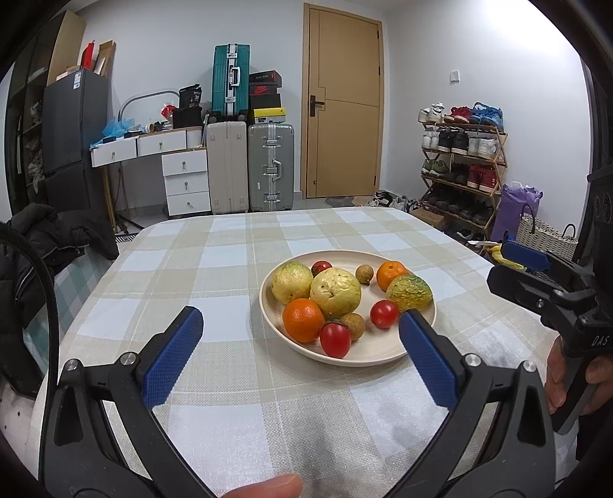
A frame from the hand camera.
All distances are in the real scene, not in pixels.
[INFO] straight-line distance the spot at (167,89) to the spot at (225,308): 2.49m
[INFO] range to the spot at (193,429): 0.14m
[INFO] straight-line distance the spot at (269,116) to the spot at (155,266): 2.00m
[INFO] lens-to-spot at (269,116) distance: 1.98m
